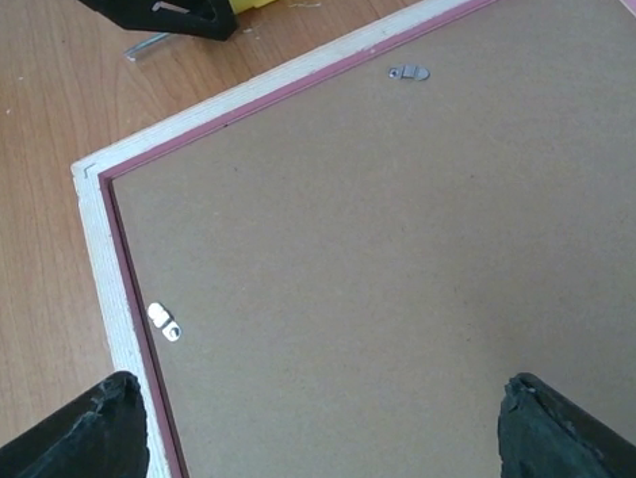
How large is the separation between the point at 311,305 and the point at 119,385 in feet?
0.58

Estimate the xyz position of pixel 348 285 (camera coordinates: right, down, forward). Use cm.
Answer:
(1.5, 2.2, 26.1)

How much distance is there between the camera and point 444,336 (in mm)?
246

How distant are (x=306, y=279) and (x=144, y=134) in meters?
0.13

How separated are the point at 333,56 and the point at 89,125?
165 millimetres

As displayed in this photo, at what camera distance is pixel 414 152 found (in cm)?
27.9

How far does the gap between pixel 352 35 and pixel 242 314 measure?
17.1 cm

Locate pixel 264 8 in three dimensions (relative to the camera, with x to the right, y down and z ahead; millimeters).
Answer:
(-36, -153, 344)

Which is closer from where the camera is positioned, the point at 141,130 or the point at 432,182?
the point at 432,182

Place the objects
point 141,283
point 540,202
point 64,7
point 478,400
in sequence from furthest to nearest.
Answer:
point 64,7
point 141,283
point 540,202
point 478,400

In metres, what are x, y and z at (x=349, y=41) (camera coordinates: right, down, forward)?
(0.019, -0.115, 0.303)

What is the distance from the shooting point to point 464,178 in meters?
0.27

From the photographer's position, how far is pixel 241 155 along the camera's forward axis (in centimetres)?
29.8

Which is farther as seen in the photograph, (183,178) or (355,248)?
(183,178)

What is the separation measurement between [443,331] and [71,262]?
0.21 meters

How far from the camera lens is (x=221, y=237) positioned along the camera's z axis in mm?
283

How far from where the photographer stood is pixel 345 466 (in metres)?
0.23

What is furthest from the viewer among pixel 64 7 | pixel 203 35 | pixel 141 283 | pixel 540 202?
pixel 64 7

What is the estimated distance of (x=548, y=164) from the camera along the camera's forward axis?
10.38 inches

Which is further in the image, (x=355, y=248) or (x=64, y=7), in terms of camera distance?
(x=64, y=7)

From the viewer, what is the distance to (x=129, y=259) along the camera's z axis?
0.29 m

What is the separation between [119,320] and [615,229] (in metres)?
0.24

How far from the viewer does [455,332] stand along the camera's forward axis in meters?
0.25
